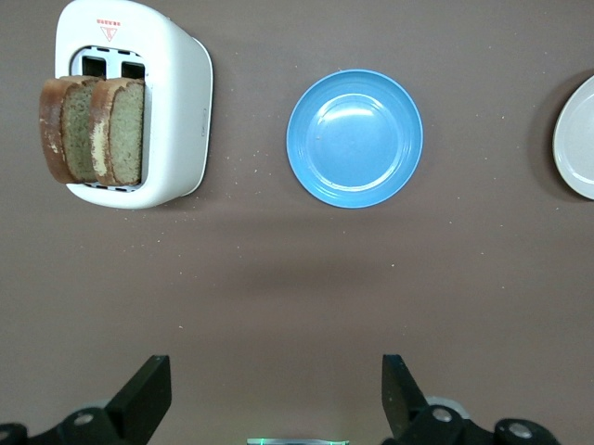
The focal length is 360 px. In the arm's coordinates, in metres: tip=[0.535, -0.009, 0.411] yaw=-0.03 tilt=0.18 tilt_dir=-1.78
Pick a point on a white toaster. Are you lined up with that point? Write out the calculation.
White toaster: pixel (176, 101)
Spot straight below the gripper: (301, 195)
Error right in the image ≈ -0.132 m
Error up in the image ≈ 0.135 m
Image right, in the arm's axes = (cos(yaw), sin(yaw)) = (cos(-0.03), sin(-0.03)) = (1.000, -0.030)
Image up, in the arm's axes = (-sin(yaw), cos(yaw)) = (0.030, 1.000)
Move = error right × image right + error up × image up = -0.132 × (1.000, -0.030) + 0.135 × (0.030, 1.000) = (-0.128, 0.139) m
Goal = tip + move = (0.535, -0.009) + (-0.128, 0.139) = (0.407, 0.130) m
Distance to move = √((-0.128)² + 0.139²) = 0.189 m
Lined up (within 0.02 m)? 0.189 ≥ 0.02, so no
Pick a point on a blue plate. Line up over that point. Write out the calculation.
Blue plate: pixel (355, 137)
Spot straight below the gripper: (301, 195)
Error right in the image ≈ 0.082 m
Error up in the image ≈ 0.088 m
Image right, in the arm's axes = (cos(yaw), sin(yaw)) = (cos(-0.03), sin(-0.03)) = (1.000, -0.030)
Image up, in the arm's axes = (-sin(yaw), cos(yaw)) = (0.030, 1.000)
Move = error right × image right + error up × image up = 0.082 × (1.000, -0.030) + 0.088 × (0.030, 1.000) = (0.085, 0.086) m
Goal = tip + move = (0.535, -0.009) + (0.085, 0.086) = (0.620, 0.077) m
Distance to move = √(0.085² + 0.086²) = 0.121 m
Lined up before the move (within 0.02 m)? 0.121 ≥ 0.02, so no
